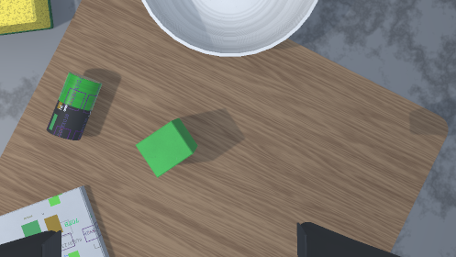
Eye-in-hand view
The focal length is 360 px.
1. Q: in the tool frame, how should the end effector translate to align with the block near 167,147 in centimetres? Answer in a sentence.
Lining up the fingers on the block near 167,147 means moving them 3.2 cm left and 1.8 cm up.
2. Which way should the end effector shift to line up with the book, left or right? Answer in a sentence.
Horizontally, the book is offset from the gripper to the left.
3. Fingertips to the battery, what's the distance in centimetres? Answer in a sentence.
The gap from the gripper tips to the battery is around 24.2 cm.
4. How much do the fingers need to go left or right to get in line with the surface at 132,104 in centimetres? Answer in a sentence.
To line the gripper up with the surface at 132,104, it needs to move 7.7 cm left.
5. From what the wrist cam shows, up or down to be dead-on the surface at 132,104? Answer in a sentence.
From the wrist cam's viewpoint, getting the tool on the surface at 132,104 means going up.
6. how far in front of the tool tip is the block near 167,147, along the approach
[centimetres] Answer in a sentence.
Along the tool axis, the block near 167,147 sits beyond the tool tip by 17.5 cm.
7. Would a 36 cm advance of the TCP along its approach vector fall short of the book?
Nope.
